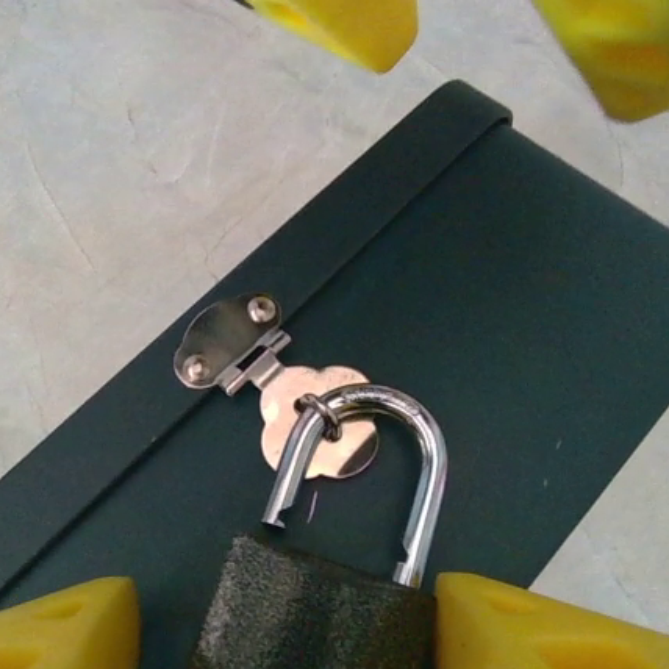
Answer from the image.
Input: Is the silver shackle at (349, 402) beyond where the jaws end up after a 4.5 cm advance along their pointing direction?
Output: no
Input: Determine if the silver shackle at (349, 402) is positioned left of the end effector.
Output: no
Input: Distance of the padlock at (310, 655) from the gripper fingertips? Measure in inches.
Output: approx. 0.5 in
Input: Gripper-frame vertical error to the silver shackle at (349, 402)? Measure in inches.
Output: up by 0.9 in
